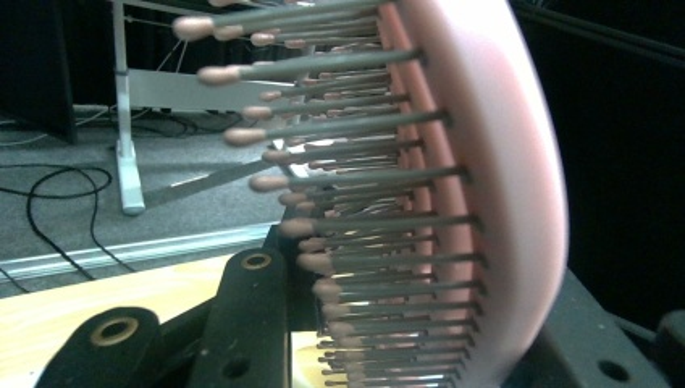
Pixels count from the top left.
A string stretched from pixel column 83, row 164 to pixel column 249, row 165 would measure 0.67 m.
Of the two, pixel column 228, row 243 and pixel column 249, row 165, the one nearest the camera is pixel column 228, row 243.
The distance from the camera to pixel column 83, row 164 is 1.41 m.
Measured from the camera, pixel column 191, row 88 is 1.47 m away.
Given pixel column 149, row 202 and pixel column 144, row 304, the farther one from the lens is pixel column 149, row 202.
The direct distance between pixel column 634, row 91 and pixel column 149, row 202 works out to 1.61 m.
